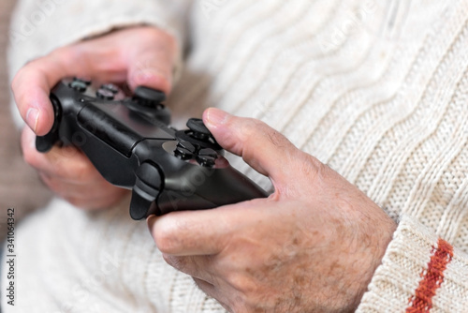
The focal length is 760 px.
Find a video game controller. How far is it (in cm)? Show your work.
Position in the image: (144, 149)
Edge pixels: (51, 98), (266, 196)
Size in pixels = √((266 − 51)² + (196 − 98)²) = 236 px
True size ≈ 14.0 cm
Depth = focal length × true size / size in pixels = 760 × 14.0 / 236 = 45.1 cm
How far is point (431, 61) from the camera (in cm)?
51.6
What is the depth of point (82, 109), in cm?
47.6
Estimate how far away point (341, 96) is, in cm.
53.0
